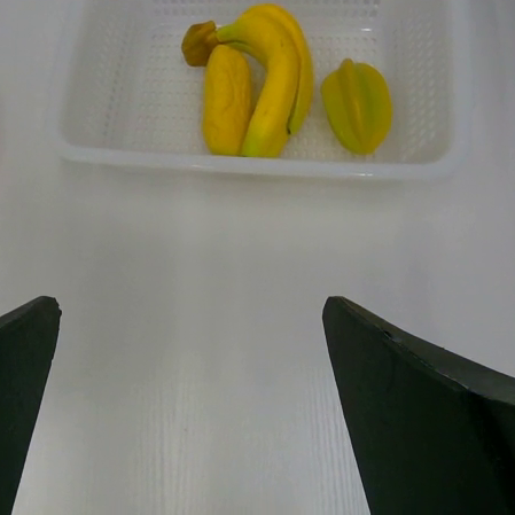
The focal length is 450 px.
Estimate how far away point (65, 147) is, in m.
0.376
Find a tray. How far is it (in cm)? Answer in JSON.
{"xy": [258, 166], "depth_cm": 34.8}
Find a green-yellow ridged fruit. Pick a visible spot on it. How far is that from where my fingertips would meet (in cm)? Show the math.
Where the fingertips would meet: at (189, 304), depth ~ 14.9 cm
Green-yellow ridged fruit: at (357, 104), depth ~ 40.8 cm
Ahead = object depth - fingertip depth = 40.8 - 14.9 = 25.9 cm
Right of the fingertips ~ 14.7 cm
Down from the fingertips ~ -14.7 cm
Straight-line distance = sqrt(ahead**2 + right**2 + down**2) = sqrt(25.9**2 + 14.7**2 + (-14.7)**2) = 33.2 cm
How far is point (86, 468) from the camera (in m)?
0.393
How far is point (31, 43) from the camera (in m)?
0.550
